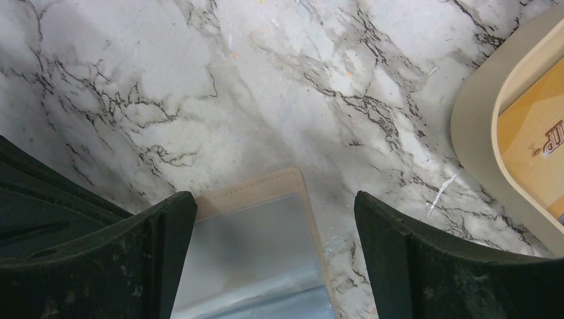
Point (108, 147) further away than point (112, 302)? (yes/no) Yes.
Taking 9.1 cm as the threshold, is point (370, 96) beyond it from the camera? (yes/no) Yes.
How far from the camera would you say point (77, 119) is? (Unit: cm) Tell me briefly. Roughly 17.1 cm from the viewpoint.
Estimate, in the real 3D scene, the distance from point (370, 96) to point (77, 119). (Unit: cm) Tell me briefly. Close to 17.2 cm.
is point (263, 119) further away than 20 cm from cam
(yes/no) No.
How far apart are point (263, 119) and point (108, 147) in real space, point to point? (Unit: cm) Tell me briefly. Estimated: 9.5 cm.
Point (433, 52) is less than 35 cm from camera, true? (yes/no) Yes.
